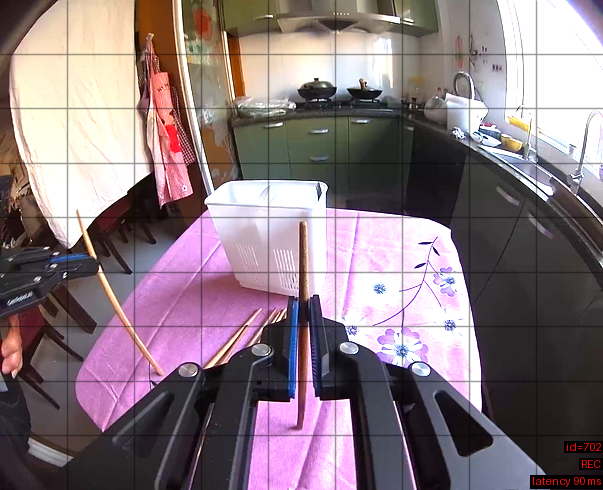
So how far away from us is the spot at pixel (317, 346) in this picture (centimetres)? 8.4 centimetres
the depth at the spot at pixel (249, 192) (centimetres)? 30.4 centimetres
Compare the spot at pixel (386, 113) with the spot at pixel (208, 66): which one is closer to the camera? The spot at pixel (208, 66)
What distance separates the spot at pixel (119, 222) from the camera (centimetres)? 141.6 centimetres
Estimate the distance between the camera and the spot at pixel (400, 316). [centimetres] 29.3 centimetres
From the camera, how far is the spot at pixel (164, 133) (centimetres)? 98.2 centimetres
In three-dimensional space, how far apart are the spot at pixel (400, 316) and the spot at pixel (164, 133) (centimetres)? 131.4 centimetres
